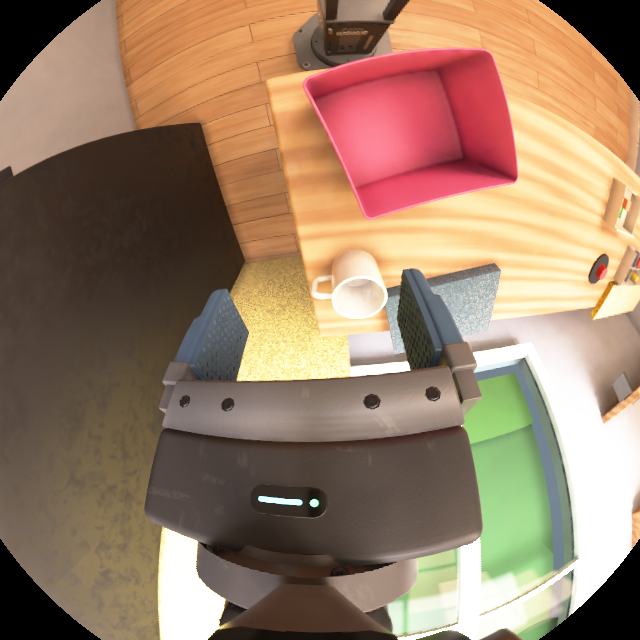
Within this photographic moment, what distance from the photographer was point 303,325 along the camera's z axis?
0.83 metres

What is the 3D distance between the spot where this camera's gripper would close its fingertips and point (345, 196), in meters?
0.28

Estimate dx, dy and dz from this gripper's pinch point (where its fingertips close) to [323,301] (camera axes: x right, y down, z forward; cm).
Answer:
(1.0, -3.0, 36.3)

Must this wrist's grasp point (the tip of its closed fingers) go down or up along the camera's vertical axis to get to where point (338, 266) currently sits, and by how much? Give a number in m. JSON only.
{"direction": "up", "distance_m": 0.081}

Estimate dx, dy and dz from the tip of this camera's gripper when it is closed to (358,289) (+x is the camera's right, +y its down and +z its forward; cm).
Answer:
(7.7, -5.0, 31.7)

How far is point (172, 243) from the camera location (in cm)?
62.2

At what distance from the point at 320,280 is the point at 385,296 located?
4.81 inches

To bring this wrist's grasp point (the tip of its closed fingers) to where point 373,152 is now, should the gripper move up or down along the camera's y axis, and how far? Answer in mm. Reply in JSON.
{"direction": "up", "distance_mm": 237}

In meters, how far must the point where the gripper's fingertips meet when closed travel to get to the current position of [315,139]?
0.28

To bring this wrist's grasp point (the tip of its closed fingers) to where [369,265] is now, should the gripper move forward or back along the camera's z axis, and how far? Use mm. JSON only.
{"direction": "forward", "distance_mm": 235}

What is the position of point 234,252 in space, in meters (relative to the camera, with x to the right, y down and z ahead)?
(-0.430, -0.340, 1.089)

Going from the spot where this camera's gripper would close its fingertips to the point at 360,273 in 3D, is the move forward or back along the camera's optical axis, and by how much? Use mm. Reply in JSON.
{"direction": "forward", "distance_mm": 212}

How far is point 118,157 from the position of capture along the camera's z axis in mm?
336

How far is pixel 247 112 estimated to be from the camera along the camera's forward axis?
0.68m

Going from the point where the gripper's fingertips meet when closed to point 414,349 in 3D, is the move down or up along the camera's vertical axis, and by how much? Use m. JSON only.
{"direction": "down", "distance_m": 0.023}

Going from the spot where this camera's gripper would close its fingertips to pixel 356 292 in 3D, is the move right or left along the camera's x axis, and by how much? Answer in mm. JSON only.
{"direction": "right", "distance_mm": 73}

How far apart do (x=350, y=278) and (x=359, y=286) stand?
117mm

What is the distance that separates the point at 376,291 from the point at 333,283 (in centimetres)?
8.7

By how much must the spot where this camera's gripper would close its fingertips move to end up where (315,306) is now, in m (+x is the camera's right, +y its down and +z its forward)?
(-0.007, -0.020, 0.375)

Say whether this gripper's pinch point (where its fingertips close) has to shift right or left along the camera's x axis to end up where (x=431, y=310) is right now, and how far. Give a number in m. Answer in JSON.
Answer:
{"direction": "right", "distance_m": 0.048}
